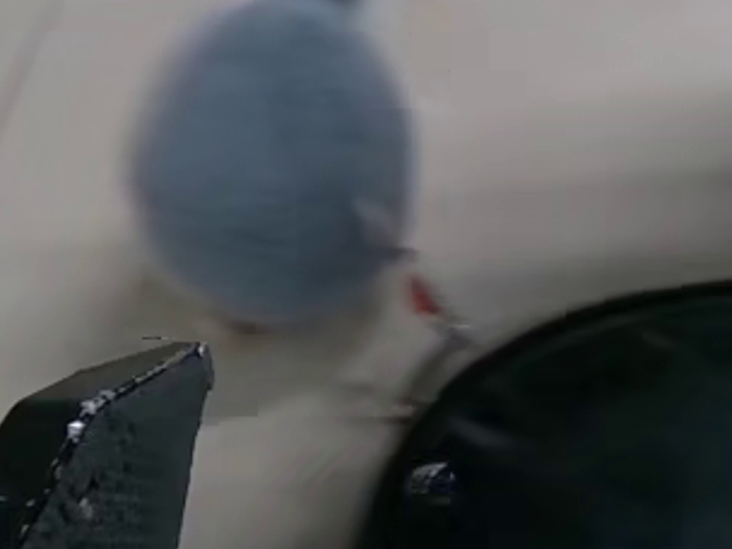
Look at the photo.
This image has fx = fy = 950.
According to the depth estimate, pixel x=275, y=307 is 23.5 centimeters from the camera.
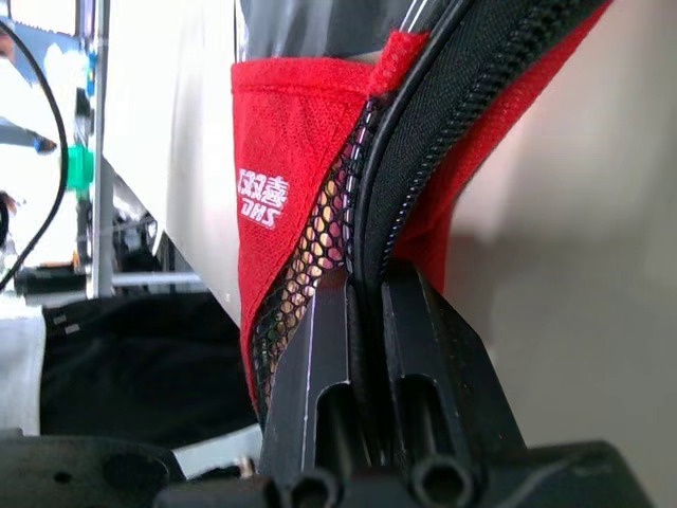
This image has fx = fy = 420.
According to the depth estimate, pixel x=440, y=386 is 6.0 centimeters from the camera.
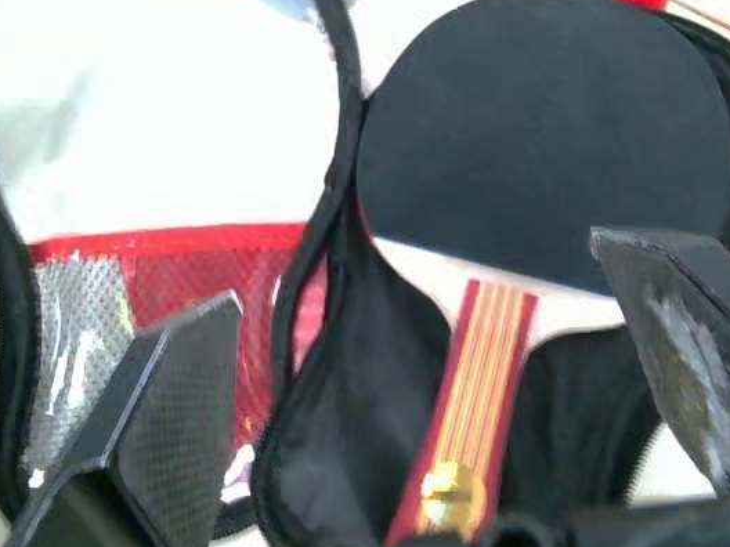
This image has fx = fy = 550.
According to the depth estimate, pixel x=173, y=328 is 8.2 centimeters from the camera.
